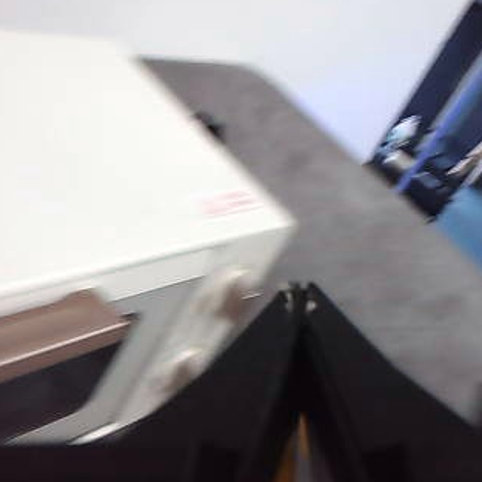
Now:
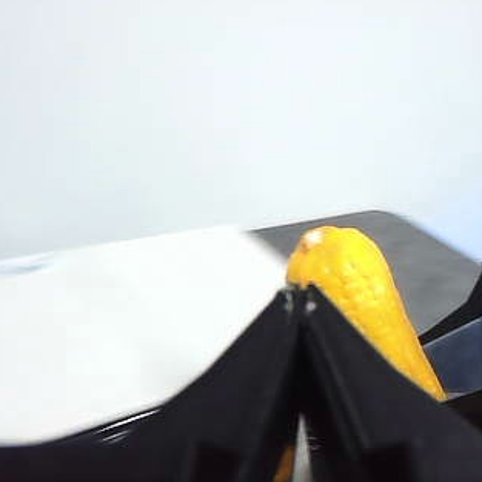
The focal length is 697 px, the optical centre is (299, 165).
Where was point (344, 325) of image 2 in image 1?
on the gripper
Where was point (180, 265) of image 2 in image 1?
[39, 78]
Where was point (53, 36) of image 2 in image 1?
out of view
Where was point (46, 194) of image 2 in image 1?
out of view
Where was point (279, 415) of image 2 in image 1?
on the gripper
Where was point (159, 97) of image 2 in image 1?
out of view
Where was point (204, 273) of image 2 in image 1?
[73, 98]
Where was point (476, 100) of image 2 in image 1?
out of view
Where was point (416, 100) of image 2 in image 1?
out of view
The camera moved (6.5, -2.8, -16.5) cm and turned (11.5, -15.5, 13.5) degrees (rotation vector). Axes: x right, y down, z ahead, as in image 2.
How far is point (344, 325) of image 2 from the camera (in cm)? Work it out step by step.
Same point in image 1: it moves with the camera, so can't triangulate
Depth by eye ~ 11.0 cm
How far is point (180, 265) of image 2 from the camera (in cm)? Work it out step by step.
Same point in image 1: (39, 78)
Lens distortion: small
With the camera's turn undone = (39, 78) rotated by (-11.5, 15.5, -13.5) degrees = (241, 257)
Parallax in x = 241 - 180 = 61 px
Pixels from centre = 241 - 299 = -58 px
Depth = (focal length * move right - pixels from centre * move ahead) / parallax = (697 * 6.5 - (-58) * (-16.5)) / 61 = (4530.5 - 957) / 61 = 3573.5 / 61 = 58.6 cm
